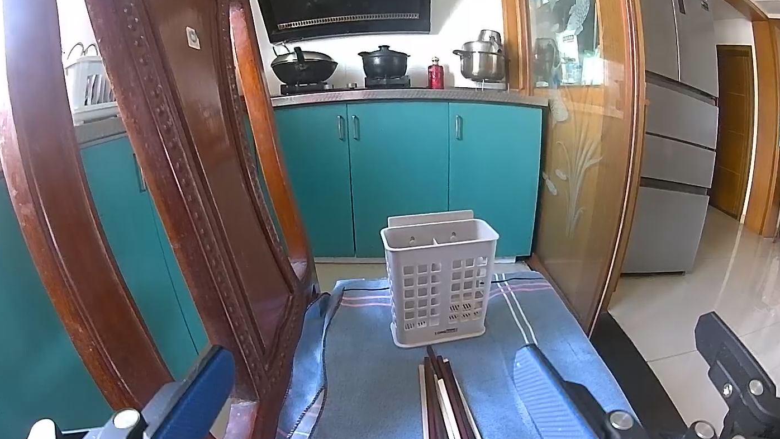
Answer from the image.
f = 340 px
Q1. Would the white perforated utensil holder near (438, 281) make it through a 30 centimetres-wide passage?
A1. yes

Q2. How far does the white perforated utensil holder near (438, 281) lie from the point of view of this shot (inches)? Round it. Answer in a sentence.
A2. The white perforated utensil holder near (438, 281) lies at roughly 17 inches from the camera.

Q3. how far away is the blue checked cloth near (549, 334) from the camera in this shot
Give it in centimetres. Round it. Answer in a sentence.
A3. The blue checked cloth near (549, 334) lies at roughly 43 centimetres from the camera.

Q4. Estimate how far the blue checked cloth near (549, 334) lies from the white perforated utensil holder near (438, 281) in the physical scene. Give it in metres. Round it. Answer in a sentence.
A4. Measured in 3D, the distance from the white perforated utensil holder near (438, 281) to the blue checked cloth near (549, 334) is 0.19 metres.

